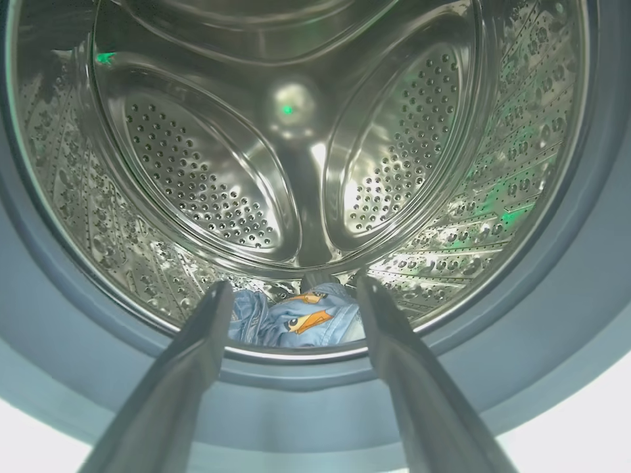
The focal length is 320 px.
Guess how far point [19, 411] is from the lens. 13.5 centimeters.
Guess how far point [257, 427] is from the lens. 18.0 centimeters.
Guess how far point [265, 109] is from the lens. 41.9 centimeters.
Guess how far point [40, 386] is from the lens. 13.1 centimeters.
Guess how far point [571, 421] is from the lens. 17.8 centimeters.
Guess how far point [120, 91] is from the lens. 37.8 centimeters.
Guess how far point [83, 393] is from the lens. 14.0 centimeters.
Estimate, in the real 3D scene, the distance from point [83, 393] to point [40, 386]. 1.8 centimeters.
